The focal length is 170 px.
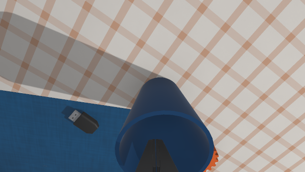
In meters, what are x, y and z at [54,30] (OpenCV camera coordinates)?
(-0.101, -0.057, 0.172)

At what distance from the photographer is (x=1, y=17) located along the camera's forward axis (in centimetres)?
16.7

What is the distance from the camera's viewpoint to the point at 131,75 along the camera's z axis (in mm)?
191

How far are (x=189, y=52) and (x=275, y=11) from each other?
0.09 m

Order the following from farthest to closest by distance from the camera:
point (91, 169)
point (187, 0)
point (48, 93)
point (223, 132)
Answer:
point (91, 169)
point (223, 132)
point (48, 93)
point (187, 0)

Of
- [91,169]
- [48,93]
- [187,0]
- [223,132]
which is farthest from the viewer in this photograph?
[91,169]

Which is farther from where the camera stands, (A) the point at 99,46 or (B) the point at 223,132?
(B) the point at 223,132

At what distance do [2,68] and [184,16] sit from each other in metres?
0.21

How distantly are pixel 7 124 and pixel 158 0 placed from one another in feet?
0.79

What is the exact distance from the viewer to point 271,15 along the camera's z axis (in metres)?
0.17

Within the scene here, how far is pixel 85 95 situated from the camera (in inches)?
7.89

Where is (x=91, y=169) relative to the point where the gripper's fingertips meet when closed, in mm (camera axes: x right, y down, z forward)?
(-94, 76, 102)

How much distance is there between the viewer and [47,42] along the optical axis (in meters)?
0.18

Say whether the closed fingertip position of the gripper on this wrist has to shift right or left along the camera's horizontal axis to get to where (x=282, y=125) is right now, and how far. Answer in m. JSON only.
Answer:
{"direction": "right", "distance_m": 0.167}

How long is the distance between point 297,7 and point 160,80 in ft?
0.49

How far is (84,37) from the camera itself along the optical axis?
17.4 centimetres

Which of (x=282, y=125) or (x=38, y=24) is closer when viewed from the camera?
(x=38, y=24)

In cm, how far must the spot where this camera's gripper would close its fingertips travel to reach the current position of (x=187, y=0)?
13.6

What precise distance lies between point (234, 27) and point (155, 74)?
0.10m

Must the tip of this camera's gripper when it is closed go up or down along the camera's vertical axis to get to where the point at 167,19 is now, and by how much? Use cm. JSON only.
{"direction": "up", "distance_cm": 11.6}

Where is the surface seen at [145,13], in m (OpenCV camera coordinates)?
(-0.007, -0.072, 0.165)

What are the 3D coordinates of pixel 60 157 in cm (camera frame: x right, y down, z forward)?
(-13.3, 10.2, 23.9)

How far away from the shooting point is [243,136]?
22.3 centimetres

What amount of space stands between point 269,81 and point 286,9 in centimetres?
7.5

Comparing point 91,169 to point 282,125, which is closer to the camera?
point 282,125

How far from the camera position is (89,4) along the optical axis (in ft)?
0.53

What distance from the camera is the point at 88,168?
0.811ft
